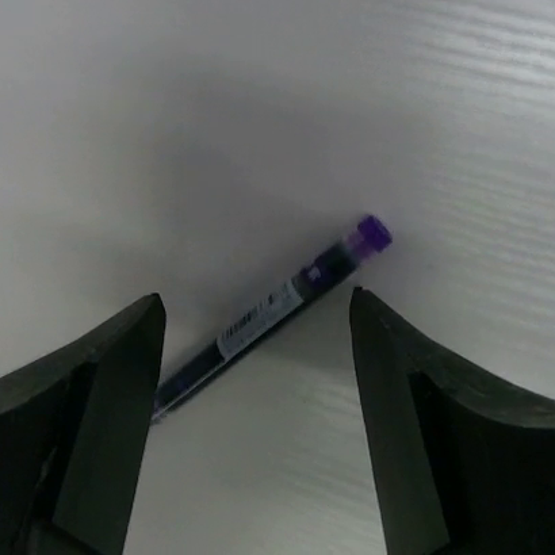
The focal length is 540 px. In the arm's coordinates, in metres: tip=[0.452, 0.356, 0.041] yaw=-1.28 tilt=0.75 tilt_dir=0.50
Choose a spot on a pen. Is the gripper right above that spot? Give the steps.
Pen: pixel (368, 240)
Spot straight below the gripper: (260, 299)
Offset right in the image ≈ 0.030 m
Offset up in the image ≈ 0.018 m
Image right, in the arm's axes = (cos(yaw), sin(yaw)) = (cos(-1.28), sin(-1.28)) = (0.287, -0.958)
Image up, in the arm's axes = (-sin(yaw), cos(yaw)) = (0.958, 0.287)
Move = offset right × image right + offset up × image up = 0.030 × (0.287, -0.958) + 0.018 × (0.958, 0.287) = (0.026, -0.024) m
New position = tip + move = (0.452, 0.356) + (0.026, -0.024) = (0.478, 0.332) m
Length of the move = √(0.026² + (-0.024)²) = 0.035 m
Lined up (within 0.02 m)? 0.035 ≥ 0.02, so no
